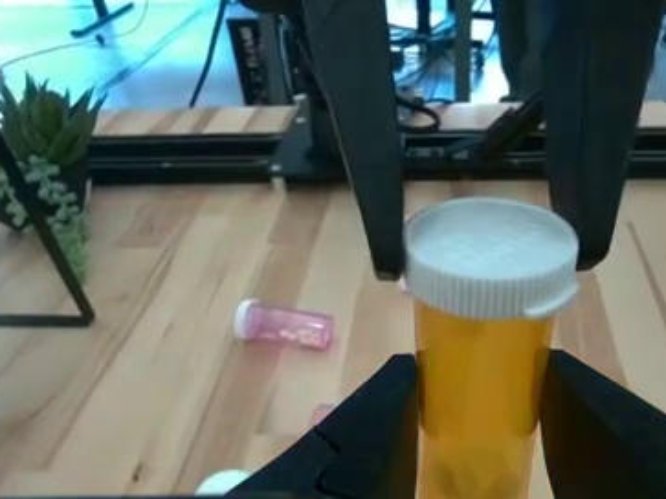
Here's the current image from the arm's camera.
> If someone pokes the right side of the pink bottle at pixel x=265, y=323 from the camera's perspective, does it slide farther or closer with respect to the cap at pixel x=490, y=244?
Farther.
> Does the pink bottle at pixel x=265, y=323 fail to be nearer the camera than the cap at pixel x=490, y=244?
Yes.
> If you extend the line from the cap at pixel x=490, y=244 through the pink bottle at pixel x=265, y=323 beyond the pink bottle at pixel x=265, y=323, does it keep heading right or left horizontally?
Left.
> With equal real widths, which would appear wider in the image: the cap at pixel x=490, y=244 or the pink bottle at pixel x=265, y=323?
The cap.
